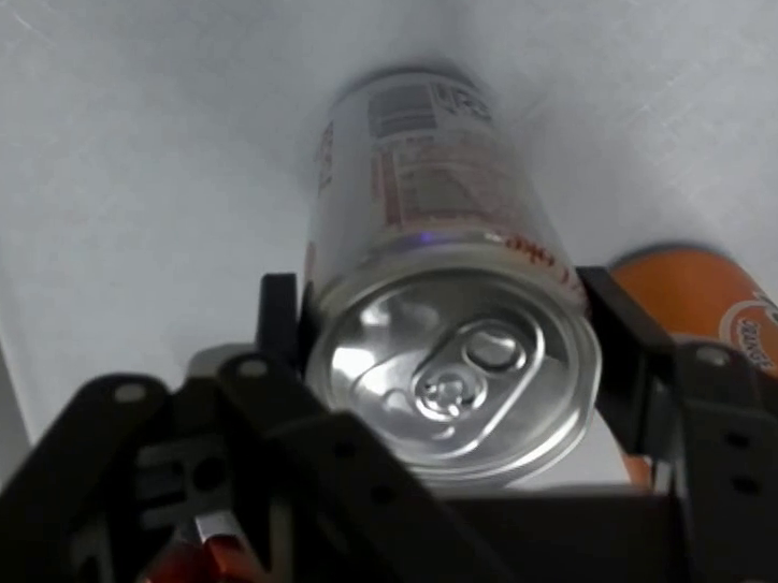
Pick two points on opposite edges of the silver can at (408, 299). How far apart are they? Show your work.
True size ≈ 5.0 cm
Opposite edges: (314, 347), (549, 228)
Apparent size = sqrt((549 - 314)^2 + (347 - 228)^2) = 263 px
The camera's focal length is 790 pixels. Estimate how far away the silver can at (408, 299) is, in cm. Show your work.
Distance = focal length * true size / apparent size = 790 * 5.0 / 263 = 15.0 cm
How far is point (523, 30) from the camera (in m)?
0.210
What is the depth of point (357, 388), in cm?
15.0
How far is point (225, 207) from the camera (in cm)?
23.9
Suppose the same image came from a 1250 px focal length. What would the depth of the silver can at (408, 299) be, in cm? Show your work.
Distance = focal length * true size / apparent size = 1250 * 5.0 / 263 = 23.8 cm
